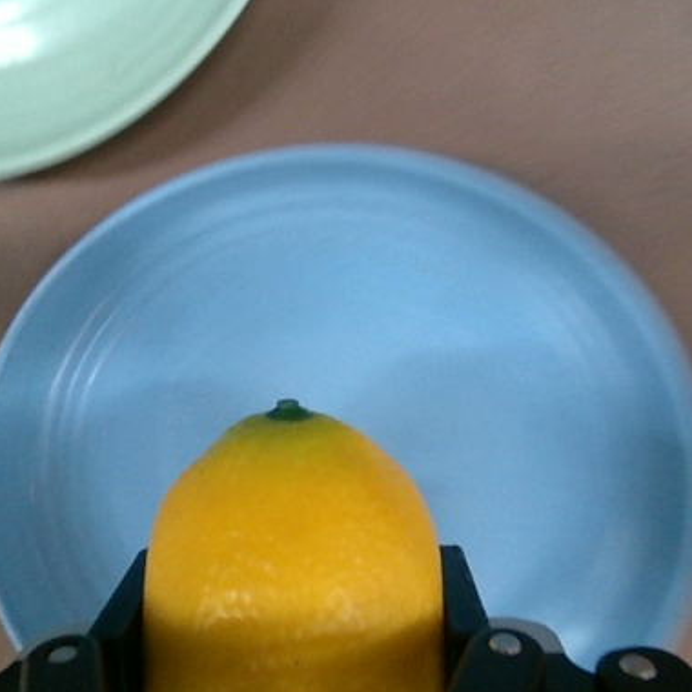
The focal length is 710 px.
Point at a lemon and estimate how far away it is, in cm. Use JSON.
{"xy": [295, 583], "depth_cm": 11.1}
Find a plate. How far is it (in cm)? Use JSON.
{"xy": [388, 286], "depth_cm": 18.6}
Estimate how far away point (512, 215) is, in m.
0.187
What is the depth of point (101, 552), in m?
0.204
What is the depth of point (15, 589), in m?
0.195
